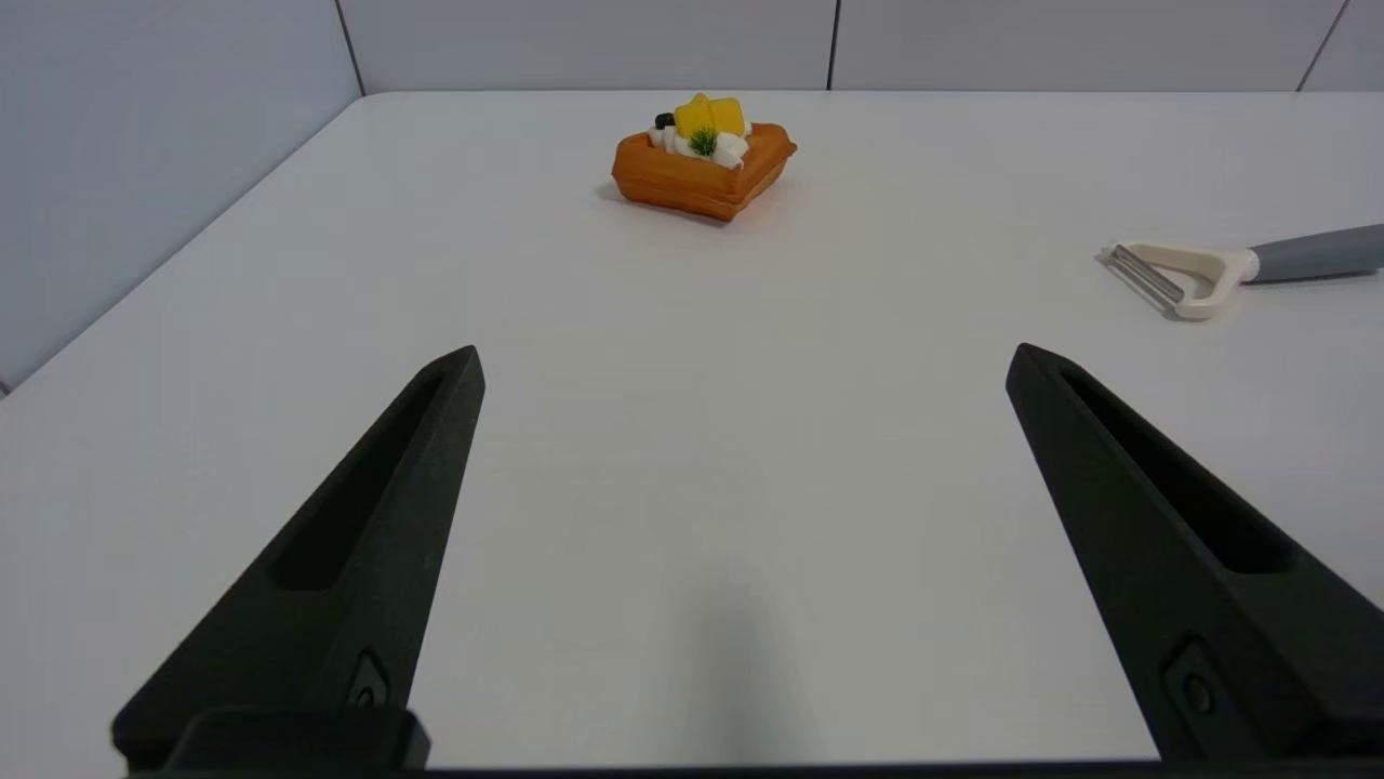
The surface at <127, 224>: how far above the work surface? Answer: 2.7 cm
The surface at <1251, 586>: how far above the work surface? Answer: 12.5 cm
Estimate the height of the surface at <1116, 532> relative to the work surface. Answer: 11.5 cm
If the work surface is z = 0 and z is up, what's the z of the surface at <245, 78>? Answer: 5.6 cm
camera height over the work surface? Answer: 18.7 cm
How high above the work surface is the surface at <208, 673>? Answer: 12.6 cm
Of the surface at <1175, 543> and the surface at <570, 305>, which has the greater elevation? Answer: the surface at <1175, 543>
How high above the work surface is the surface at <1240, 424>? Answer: 0.0 cm
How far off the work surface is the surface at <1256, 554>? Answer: 12.2 cm
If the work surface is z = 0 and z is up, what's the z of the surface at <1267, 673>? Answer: 12.4 cm
